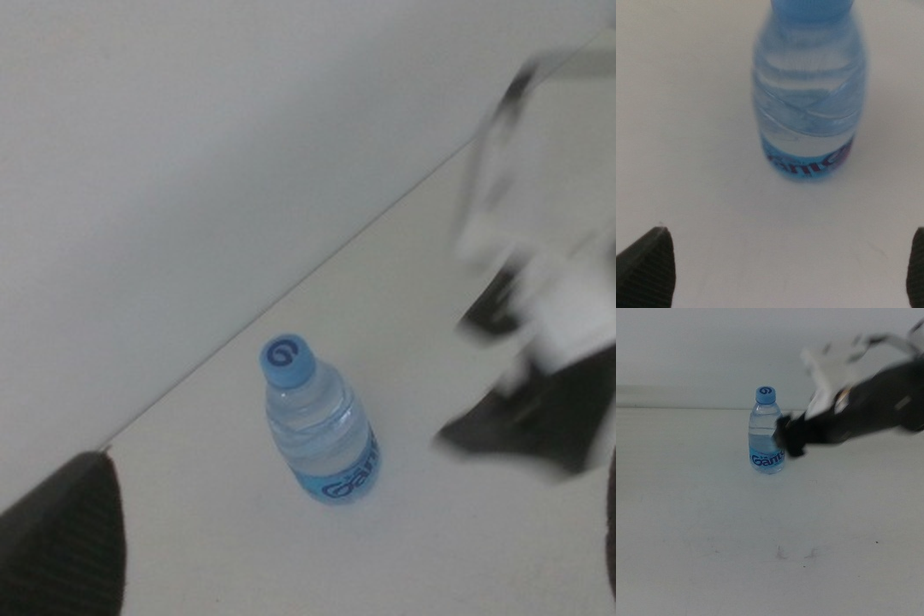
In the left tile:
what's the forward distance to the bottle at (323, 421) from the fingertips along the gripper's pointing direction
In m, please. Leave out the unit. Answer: 0.353
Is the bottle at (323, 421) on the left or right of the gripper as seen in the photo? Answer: left
